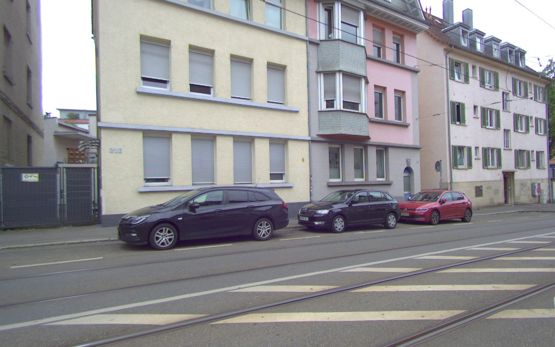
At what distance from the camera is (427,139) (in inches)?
841

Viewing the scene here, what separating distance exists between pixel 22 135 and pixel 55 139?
14.7m

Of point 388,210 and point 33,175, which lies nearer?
point 33,175

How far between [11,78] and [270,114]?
10520mm

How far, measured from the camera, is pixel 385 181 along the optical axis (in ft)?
56.1

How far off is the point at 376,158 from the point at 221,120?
9.80m

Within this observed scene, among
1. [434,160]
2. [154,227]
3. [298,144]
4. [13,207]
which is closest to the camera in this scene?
[154,227]

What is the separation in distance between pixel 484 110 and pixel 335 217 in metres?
20.3

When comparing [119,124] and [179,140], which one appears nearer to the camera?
[119,124]

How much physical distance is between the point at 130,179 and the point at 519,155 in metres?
30.5

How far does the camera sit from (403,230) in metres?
10.2

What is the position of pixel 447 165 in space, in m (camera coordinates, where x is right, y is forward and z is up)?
(11.45, 20.42, 0.49)

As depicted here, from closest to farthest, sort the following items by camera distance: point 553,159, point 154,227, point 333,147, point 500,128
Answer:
point 154,227
point 333,147
point 500,128
point 553,159

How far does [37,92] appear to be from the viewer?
17898 mm

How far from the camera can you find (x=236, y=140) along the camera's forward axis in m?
12.6

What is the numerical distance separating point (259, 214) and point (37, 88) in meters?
17.6

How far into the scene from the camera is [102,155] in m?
9.90

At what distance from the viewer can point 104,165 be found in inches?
390

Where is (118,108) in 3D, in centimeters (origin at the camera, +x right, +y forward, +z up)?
(-537, 1017, 212)

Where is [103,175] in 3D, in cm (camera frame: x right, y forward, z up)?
(-570, 989, -8)

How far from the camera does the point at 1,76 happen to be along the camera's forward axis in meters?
10.8

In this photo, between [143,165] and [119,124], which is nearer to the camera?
[119,124]

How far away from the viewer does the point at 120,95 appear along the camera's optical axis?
33.5 ft
